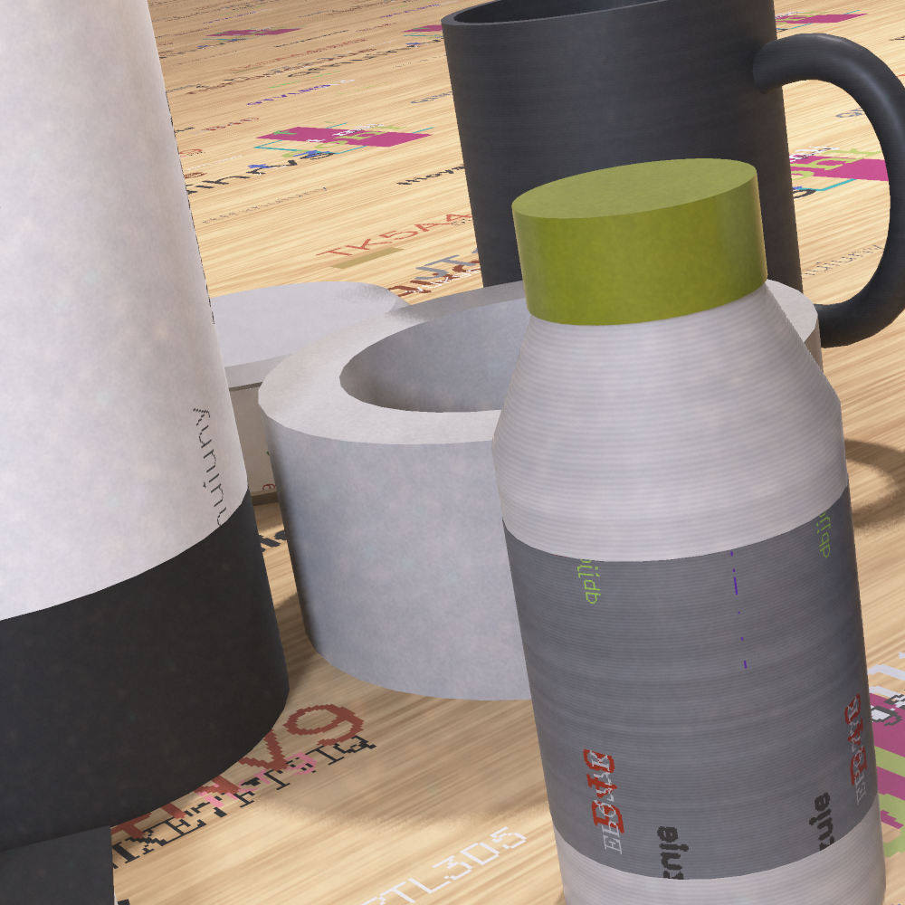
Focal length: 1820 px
Which is more close to camera, the surface at (528,257) or the surface at (263,74)? Reply in plain English.
Going with the surface at (528,257).

What's the camera's distance to the bottle at (683,554), in mm? Reply in plain English.
It's 214 mm away.

Quick one: depth of the surface at (629,890), in mm? Reply in plain English.
Maybe 234 mm.

What's the camera's distance to the surface at (318,175), in mm? Reply in plain English.
Looks like 868 mm.

Check whether the distance from the camera to the surface at (354,585) exceeds 200 mm. (Y/N)
Y

Along the viewing direction, how far away is the surface at (794,655), in mm? Reply in plain English.
Maybe 221 mm.

